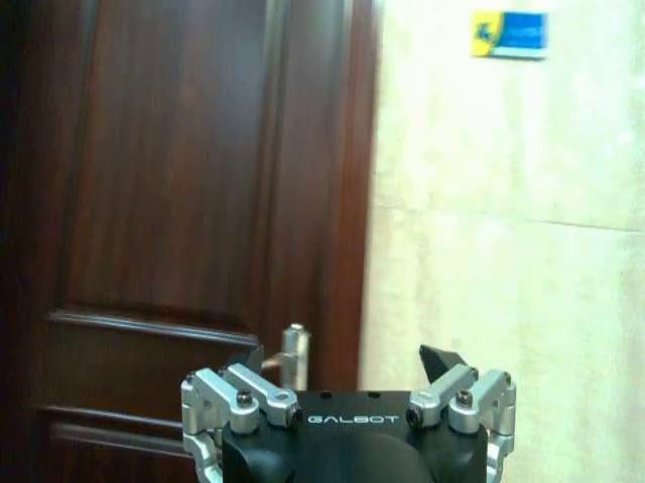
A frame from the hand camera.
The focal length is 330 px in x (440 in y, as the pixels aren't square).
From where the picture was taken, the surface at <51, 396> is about sixty-five centimetres away.
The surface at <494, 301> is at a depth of fifty-one centimetres.
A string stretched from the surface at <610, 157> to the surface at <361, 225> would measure forty-one centimetres.
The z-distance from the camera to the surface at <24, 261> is sixty-seven centimetres.
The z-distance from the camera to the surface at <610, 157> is fifty-two centimetres.
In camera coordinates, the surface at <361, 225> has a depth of fifty-two centimetres.
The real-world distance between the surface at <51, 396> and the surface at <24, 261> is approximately twenty-two centimetres.
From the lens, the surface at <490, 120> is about fifty-four centimetres away.
